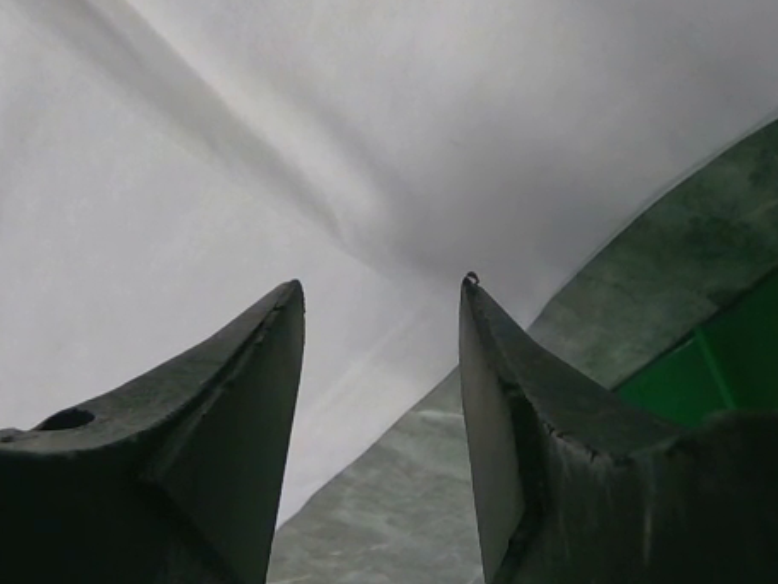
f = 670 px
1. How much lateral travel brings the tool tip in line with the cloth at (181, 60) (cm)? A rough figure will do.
left by 5 cm
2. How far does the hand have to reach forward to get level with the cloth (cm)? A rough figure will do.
5 cm
